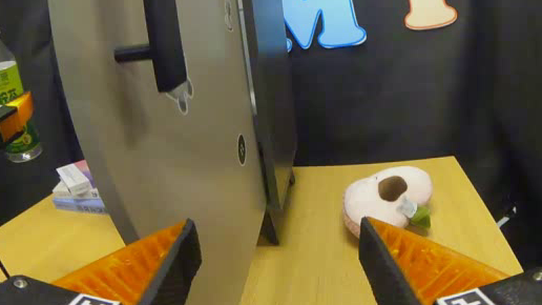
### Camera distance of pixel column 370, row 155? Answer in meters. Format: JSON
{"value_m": 0.974}

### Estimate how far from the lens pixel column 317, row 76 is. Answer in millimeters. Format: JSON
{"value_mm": 947}

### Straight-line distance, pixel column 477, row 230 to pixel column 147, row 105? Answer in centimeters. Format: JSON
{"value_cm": 62.1}

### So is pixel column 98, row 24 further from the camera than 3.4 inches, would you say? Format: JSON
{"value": true}

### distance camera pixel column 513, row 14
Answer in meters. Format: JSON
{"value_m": 0.685}

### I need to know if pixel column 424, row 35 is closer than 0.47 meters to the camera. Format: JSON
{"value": false}

